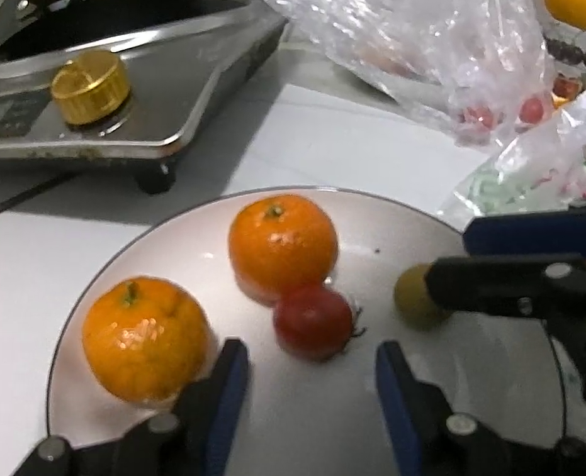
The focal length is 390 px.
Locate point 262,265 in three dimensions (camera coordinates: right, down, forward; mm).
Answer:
(-11, 10, 139)

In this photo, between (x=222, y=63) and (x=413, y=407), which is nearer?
(x=413, y=407)

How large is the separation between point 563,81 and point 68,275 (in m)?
0.554

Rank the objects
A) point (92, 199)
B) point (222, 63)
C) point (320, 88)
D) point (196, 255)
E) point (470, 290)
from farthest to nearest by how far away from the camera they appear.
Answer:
point (320, 88)
point (92, 199)
point (222, 63)
point (196, 255)
point (470, 290)

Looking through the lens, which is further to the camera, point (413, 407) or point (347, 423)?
point (347, 423)

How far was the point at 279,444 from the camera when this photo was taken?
0.115 metres

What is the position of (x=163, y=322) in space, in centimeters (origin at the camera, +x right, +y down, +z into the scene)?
(-3.9, 2.5, 10.8)

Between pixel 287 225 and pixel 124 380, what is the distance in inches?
3.07

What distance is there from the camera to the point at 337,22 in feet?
1.026

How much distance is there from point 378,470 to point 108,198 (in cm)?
21.9

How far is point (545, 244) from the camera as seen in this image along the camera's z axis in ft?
0.382

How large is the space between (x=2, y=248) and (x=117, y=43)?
156 millimetres

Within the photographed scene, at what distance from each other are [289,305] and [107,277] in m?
0.073

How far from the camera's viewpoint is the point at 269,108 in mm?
337

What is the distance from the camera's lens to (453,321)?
0.149 metres

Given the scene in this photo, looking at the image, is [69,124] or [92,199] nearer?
[69,124]

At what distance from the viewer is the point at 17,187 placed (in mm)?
244

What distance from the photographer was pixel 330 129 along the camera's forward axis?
305 mm

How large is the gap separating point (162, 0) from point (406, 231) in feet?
1.027

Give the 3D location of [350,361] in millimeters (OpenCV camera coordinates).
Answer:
(22, 47, 140)

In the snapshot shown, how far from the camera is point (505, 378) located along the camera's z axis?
12.0 cm

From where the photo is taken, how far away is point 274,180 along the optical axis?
24.6cm

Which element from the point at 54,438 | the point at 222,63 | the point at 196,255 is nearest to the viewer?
the point at 54,438
